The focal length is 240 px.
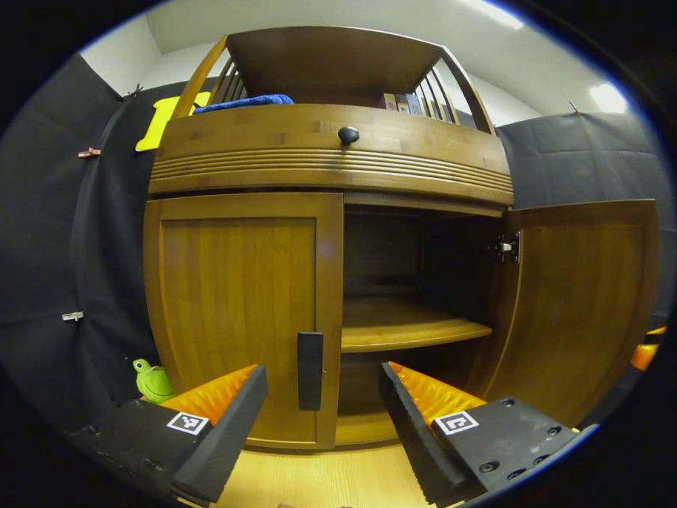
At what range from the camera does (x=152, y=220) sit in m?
0.25

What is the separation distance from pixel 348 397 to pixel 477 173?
2.042 ft

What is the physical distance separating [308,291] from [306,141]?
0.22m

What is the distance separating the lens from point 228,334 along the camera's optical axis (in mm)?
277

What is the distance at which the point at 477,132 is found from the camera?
30.2 centimetres

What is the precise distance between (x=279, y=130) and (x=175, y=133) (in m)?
0.17

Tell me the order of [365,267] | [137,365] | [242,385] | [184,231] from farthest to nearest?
[365,267], [137,365], [184,231], [242,385]

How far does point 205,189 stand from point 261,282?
15.8cm

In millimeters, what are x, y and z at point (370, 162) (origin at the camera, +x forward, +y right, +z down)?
(287, 43, -135)

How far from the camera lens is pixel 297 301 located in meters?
0.29

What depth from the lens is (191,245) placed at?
0.27 m

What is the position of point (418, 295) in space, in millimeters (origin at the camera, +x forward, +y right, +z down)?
(614, 220, 128)

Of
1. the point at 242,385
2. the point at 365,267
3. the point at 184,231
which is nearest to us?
the point at 242,385

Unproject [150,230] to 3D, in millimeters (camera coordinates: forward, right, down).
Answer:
(250, -256, -38)

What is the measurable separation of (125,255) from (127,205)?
0.675 feet

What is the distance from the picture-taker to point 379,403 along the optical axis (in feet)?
1.57

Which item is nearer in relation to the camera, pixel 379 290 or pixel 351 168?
pixel 351 168

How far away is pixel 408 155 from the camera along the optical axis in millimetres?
292

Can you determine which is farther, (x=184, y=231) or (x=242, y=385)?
(x=184, y=231)

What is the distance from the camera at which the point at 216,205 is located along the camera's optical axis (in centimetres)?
26.4

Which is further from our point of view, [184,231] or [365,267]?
[365,267]

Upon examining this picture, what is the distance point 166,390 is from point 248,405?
0.48 meters

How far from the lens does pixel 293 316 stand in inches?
11.38
